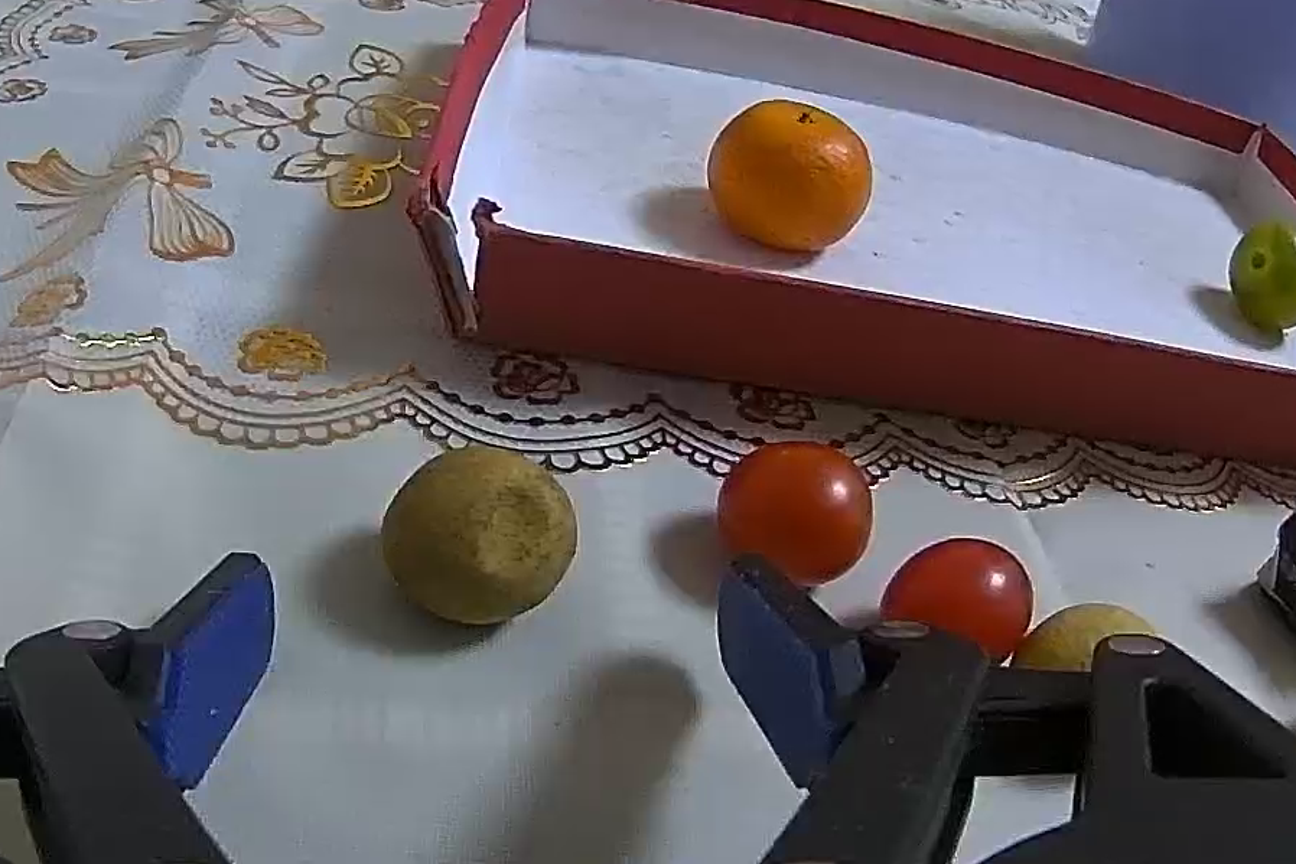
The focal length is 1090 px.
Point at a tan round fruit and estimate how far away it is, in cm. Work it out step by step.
Pixel: (479, 538)
Endpoints: (405, 486), (555, 586)
Span in pixels = sqrt((555 - 405)**2 + (586 - 486)**2) = 180 px
True span ~ 2.8 cm
Depth = focal length * true span / span in pixels = 1090 * 2.8 / 180 = 17.0 cm
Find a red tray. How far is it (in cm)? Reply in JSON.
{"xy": [1032, 264], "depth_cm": 29.5}
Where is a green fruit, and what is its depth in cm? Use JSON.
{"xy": [1273, 271], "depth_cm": 27.4}
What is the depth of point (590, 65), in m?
0.363
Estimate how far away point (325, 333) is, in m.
0.227
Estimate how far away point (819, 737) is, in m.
0.096
